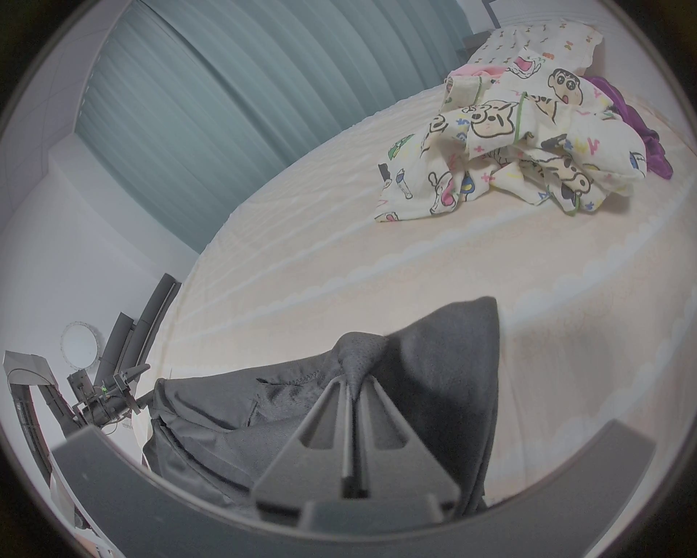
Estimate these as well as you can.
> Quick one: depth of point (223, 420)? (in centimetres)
14.5 cm or so.
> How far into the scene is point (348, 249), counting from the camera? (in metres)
Looks like 0.205 m.
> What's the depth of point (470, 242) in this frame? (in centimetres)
Looks like 13.0 cm.
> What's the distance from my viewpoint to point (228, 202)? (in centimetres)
It's 157.1 cm away.
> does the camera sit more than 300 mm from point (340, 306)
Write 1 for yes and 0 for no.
0
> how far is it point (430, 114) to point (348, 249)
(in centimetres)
46.0 cm or so.
